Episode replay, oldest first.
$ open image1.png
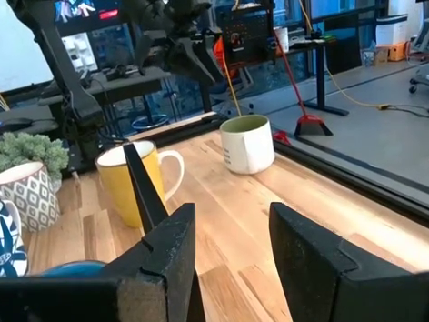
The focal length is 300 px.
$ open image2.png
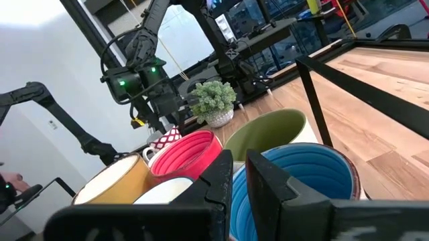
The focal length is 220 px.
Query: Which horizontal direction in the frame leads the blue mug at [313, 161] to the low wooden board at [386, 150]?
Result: Right
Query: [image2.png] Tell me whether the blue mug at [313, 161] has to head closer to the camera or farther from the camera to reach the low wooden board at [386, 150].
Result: Farther
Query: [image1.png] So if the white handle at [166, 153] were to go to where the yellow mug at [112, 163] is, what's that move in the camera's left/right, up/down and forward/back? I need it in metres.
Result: 0.082 metres left, then 0.016 metres down, then 0.013 metres back
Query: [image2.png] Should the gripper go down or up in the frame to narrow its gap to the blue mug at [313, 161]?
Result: Down
